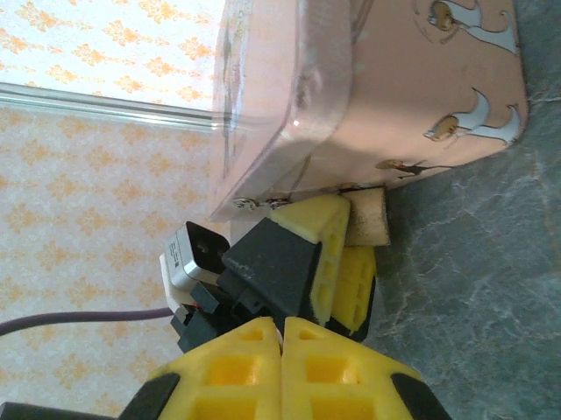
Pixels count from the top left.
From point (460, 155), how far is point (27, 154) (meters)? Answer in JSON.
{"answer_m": 0.833}
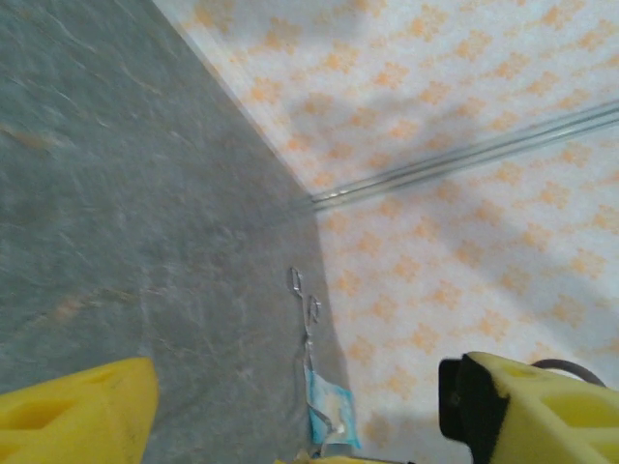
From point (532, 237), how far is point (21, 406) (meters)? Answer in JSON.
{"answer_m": 0.792}
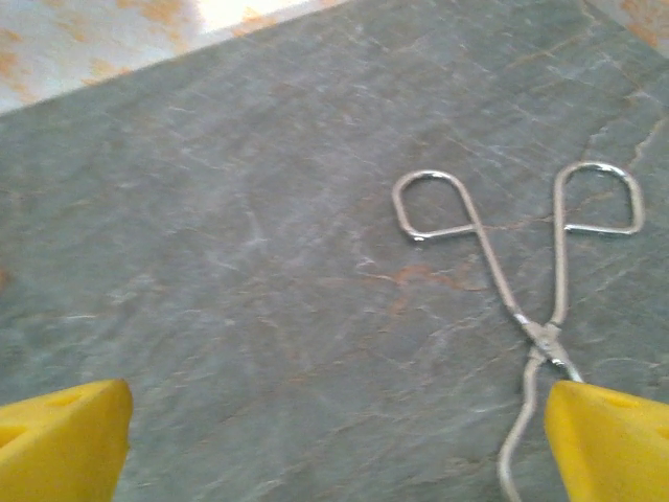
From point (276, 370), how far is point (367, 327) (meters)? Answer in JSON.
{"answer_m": 0.045}
